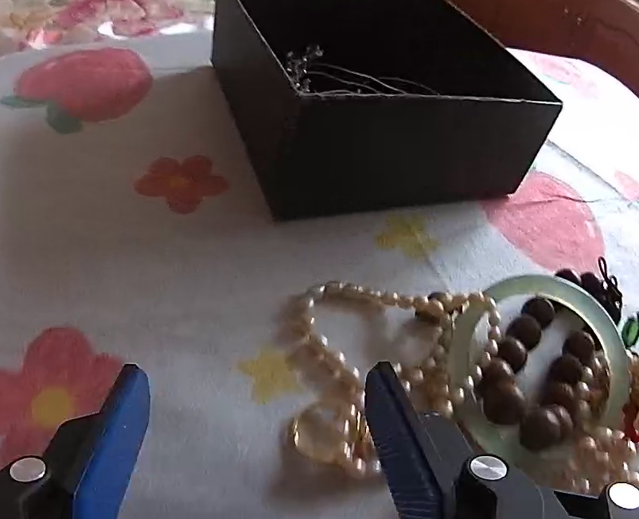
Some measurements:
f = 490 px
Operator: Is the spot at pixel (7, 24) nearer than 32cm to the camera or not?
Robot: No.
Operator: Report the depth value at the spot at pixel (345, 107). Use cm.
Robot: 15.2cm.
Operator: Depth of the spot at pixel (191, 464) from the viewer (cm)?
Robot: 12.3cm.
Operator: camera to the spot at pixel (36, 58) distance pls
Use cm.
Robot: 23.4cm.
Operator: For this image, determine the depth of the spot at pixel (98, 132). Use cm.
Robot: 20.1cm.
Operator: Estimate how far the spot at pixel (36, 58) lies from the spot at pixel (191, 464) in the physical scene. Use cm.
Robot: 24.4cm.
